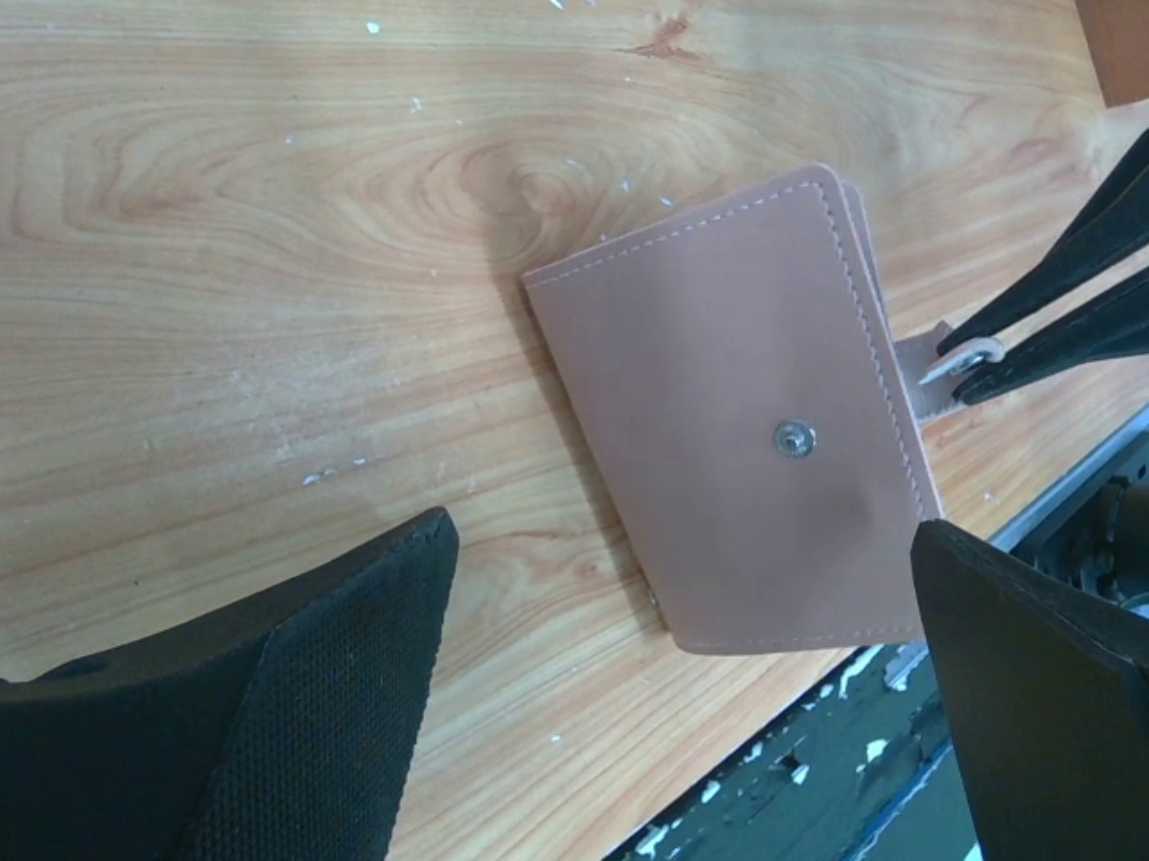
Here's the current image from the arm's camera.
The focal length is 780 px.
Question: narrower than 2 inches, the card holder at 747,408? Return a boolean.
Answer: False

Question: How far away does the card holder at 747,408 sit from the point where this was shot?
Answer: 16.7 centimeters, roughly.

